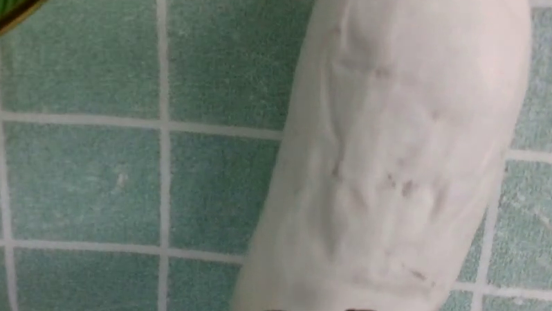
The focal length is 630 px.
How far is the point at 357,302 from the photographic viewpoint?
13.7 cm

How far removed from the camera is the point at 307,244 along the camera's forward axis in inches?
5.45

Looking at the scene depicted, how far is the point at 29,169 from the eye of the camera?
7.55 inches

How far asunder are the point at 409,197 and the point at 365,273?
0.020m

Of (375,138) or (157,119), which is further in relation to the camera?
(157,119)

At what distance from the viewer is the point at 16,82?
18.5 cm

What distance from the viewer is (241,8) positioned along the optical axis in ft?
0.567

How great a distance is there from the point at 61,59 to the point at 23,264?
0.067 meters

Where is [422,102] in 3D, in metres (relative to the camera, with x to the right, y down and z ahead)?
(0.029, -0.010, 0.124)

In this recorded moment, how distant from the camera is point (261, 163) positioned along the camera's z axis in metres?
0.183

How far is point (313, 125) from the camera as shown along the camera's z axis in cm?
13.5

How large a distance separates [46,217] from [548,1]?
156 millimetres

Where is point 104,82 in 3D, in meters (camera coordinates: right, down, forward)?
(-0.049, -0.021, 0.183)

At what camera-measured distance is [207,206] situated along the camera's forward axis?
0.188 meters

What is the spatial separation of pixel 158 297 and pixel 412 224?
0.322ft

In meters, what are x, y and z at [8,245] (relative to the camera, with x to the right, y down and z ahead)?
(-0.084, 0.028, 0.199)

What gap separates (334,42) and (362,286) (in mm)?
52

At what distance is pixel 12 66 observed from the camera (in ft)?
0.605

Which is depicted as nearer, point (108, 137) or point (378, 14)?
point (378, 14)

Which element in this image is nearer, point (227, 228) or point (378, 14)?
point (378, 14)
